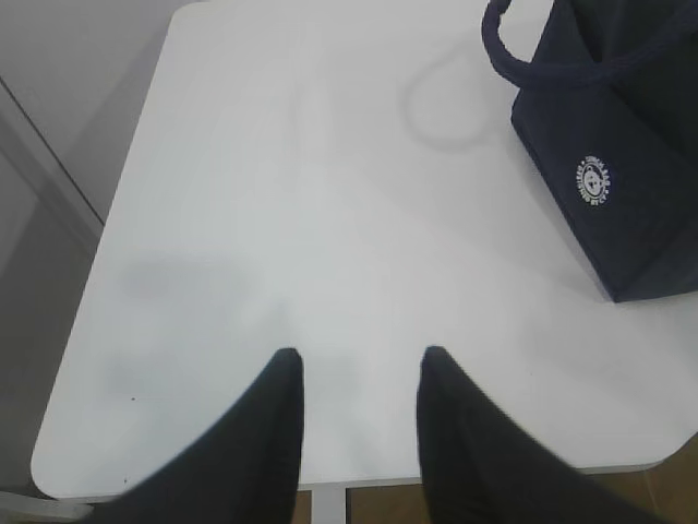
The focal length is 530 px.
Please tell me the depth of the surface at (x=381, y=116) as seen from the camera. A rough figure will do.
53 centimetres, roughly.
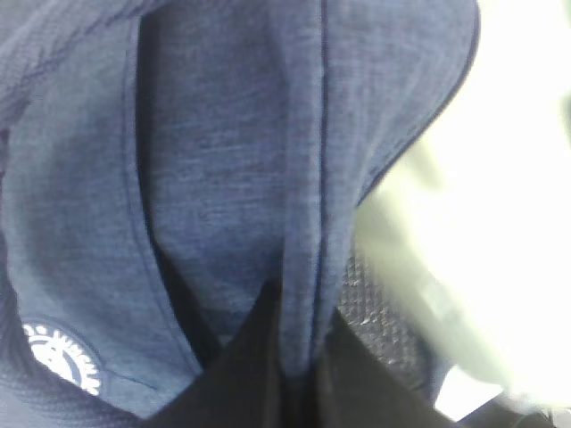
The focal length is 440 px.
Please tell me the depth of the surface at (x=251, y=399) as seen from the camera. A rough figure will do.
7 centimetres, roughly.
